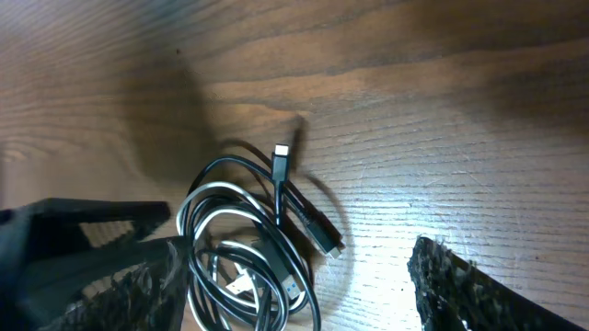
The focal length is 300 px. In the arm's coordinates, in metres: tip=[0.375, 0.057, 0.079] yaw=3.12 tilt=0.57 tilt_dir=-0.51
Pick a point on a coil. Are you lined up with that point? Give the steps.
Coil: at (244, 253)
Going straight down, the gripper lands at: (370, 200)
Offset right in the image ≈ -0.085 m
Offset up in the image ≈ -0.050 m
Image right, in the arm's axes = (cos(yaw), sin(yaw)) = (cos(3.12), sin(3.12)) = (-1.000, 0.022)
Image up, in the arm's axes = (-sin(yaw), cos(yaw)) = (-0.022, -1.000)
Move = offset right · image right + offset up · image up = -0.085 · (-1.000, 0.022) + (-0.050) · (-0.022, -1.000) = (0.086, 0.048) m
Goal = tip + move = (0.375, 0.057) + (0.086, 0.048) = (0.461, 0.105) m
Length of the move = √(0.086² + 0.048²) = 0.098 m
Lined up (within 0.02 m)? 0.098 ≥ 0.02, so no
